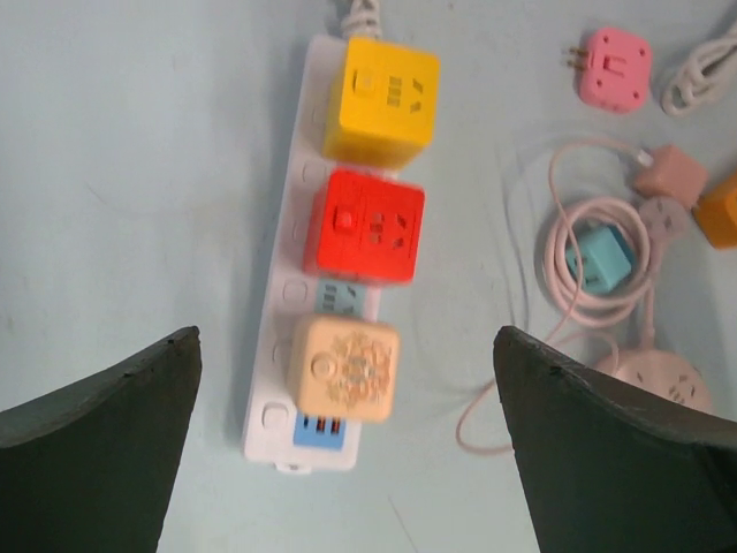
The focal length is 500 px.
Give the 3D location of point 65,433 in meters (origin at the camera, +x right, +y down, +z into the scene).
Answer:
(-0.049, 0.026, 0.078)

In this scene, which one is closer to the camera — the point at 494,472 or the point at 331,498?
the point at 331,498

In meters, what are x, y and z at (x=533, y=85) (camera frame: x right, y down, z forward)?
(0.140, -0.161, 0.423)

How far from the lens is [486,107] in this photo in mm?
411

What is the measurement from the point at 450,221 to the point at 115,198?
24.9cm

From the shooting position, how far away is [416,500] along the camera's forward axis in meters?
0.373

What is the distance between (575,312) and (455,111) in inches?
7.46

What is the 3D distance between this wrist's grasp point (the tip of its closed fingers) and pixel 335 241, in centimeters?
13.8

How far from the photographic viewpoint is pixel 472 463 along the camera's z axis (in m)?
0.385

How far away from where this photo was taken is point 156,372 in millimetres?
113

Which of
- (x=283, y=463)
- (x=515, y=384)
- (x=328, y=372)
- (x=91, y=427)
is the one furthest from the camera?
(x=283, y=463)

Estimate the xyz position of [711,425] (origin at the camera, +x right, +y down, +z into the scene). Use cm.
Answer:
(5.4, 2.4, 7.9)

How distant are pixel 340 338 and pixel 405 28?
269 mm

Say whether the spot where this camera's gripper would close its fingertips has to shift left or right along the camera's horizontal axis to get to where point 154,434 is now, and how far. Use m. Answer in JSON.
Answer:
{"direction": "left", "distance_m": 0.043}

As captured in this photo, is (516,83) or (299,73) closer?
(299,73)

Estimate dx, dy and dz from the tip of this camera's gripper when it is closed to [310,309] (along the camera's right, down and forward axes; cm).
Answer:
(-3.3, 0.3, 18.7)

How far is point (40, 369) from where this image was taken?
1.056 feet

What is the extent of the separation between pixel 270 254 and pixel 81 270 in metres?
0.129

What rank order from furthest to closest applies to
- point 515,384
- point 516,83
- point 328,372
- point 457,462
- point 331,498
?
point 516,83
point 457,462
point 331,498
point 328,372
point 515,384

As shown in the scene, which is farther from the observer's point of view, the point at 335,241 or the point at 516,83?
the point at 516,83

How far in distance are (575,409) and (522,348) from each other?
31 mm

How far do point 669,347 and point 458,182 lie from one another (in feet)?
0.766

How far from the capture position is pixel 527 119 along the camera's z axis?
16.49 inches

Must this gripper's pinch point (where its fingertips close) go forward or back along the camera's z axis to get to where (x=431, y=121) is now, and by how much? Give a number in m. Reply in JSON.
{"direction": "forward", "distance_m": 0.151}

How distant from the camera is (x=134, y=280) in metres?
0.339

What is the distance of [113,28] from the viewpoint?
34.9cm

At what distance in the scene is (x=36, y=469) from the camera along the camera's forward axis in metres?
0.071
